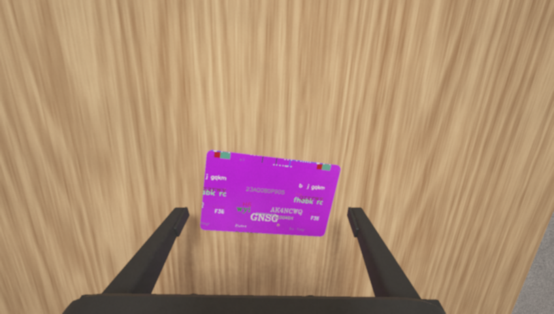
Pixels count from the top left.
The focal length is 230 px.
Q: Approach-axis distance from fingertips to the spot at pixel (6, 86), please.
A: The approach-axis offset between the TCP and the spot at pixel (6, 86) is 1.8 centimeters.
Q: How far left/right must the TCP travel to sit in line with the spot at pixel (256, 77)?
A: With respect to the gripper tips, the lateral displacement of the spot at pixel (256, 77) is 0.7 centimeters to the left.
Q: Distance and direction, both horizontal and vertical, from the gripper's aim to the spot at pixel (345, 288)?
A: For the TCP to aim directly at the spot at pixel (345, 288), the required in-plane correction is 5.9 centimeters to the right and 9.3 centimeters down.
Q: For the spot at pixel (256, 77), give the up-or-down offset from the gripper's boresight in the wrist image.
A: To bring the jaws onto the spot at pixel (256, 77) vertically in the wrist view, the gripper should travel 6.2 centimeters up.
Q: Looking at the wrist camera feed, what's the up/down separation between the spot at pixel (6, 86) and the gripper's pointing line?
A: According to the wrist camera, the spot at pixel (6, 86) sits relative to the claw's center line at 6.2 centimeters up.
